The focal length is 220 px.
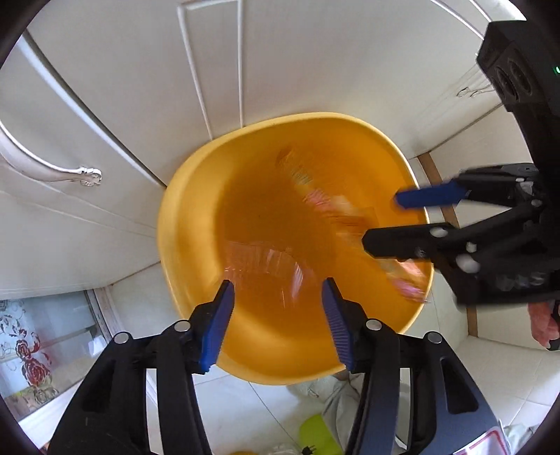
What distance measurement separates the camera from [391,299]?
0.189 m

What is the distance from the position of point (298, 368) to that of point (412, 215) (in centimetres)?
17.4

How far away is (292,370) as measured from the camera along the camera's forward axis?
0.511 ft

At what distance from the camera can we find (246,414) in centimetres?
55.3

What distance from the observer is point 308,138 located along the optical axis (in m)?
0.188

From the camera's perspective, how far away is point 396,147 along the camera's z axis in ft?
0.520

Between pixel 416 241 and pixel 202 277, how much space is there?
0.577 ft

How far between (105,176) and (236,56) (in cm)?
12.0

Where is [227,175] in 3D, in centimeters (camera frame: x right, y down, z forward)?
(-5.1, -5.4, 20.6)

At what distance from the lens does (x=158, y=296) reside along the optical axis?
0.576m

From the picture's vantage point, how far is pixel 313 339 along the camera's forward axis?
0.208 m

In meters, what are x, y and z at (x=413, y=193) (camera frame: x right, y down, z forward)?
(0.100, -0.027, 0.135)

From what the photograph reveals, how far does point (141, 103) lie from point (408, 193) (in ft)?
0.597

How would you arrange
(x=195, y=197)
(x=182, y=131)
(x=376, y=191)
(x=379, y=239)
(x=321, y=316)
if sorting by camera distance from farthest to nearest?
(x=321, y=316)
(x=376, y=191)
(x=195, y=197)
(x=182, y=131)
(x=379, y=239)

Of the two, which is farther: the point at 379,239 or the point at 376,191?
the point at 376,191

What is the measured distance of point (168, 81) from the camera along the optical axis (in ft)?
0.253

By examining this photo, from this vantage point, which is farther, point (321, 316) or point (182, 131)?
point (321, 316)

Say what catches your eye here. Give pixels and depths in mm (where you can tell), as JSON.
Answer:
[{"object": "yellow-orange trash bin", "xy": [195, 196], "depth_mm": 180}, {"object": "curved silver handle", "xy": [45, 168]}]
